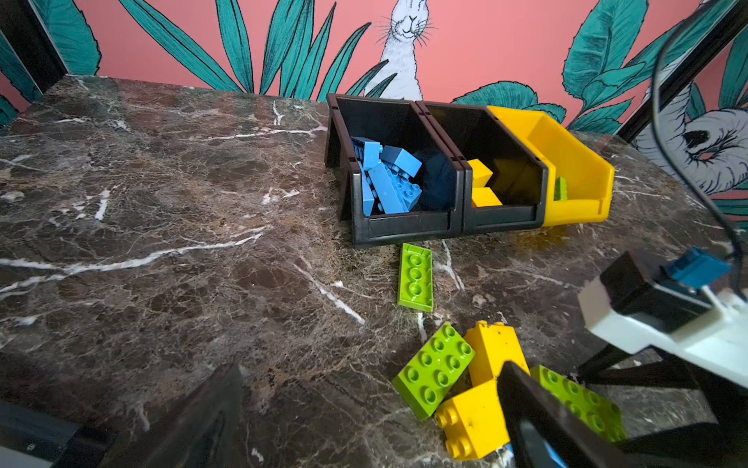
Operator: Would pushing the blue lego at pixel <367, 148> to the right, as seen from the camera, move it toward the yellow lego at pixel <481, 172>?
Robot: Yes.
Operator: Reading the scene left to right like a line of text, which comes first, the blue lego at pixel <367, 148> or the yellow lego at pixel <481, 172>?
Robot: The blue lego.
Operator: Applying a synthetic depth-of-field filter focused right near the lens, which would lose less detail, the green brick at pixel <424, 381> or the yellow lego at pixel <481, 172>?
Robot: The green brick.
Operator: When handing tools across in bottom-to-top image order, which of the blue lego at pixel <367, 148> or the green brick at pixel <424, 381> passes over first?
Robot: The green brick.
